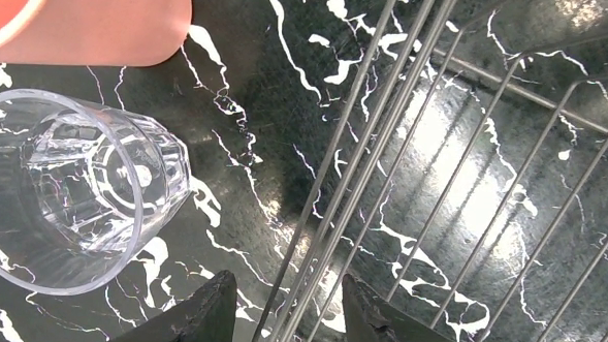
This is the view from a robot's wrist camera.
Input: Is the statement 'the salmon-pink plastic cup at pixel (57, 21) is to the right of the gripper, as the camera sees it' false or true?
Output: False.
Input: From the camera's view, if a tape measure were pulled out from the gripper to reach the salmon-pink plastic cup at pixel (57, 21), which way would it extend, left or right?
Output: Left.
